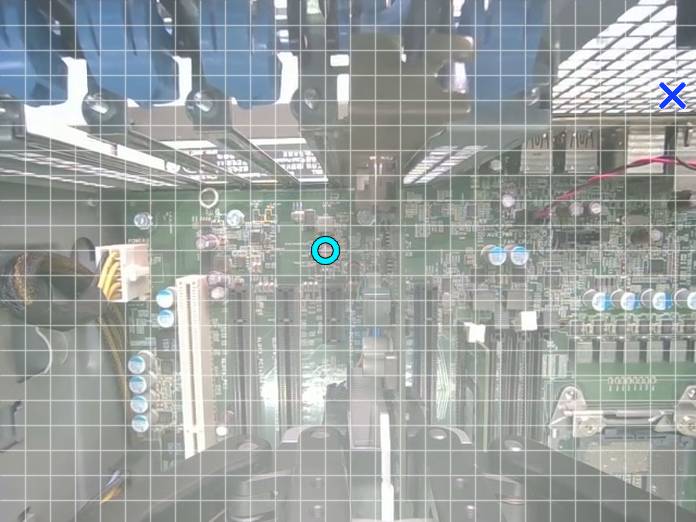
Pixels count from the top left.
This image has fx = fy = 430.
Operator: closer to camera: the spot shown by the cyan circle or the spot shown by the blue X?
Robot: The spot shown by the blue X.
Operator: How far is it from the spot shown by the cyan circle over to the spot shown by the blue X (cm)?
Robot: 13.3 cm.
